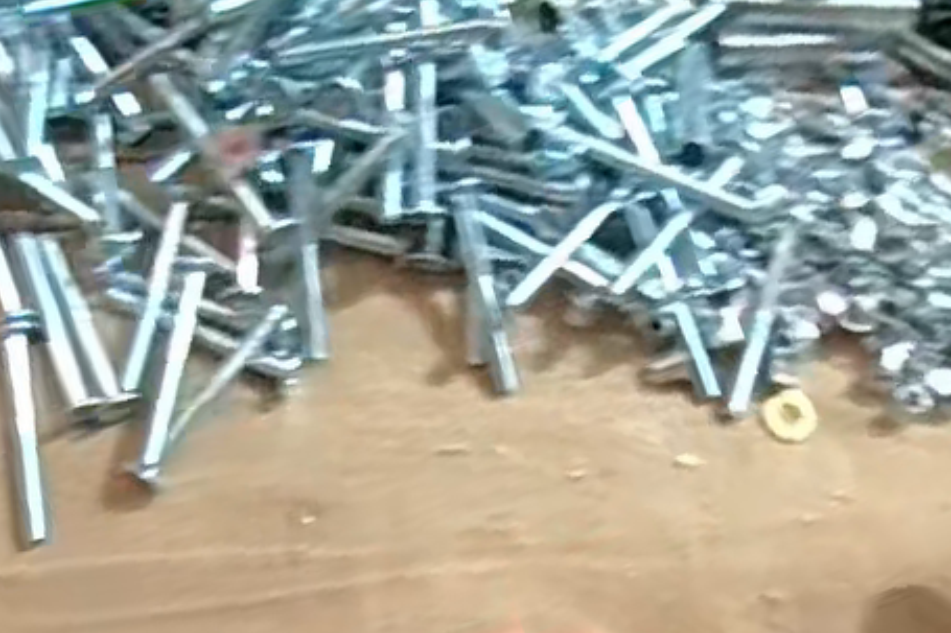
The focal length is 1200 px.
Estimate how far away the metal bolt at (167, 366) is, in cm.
30.5
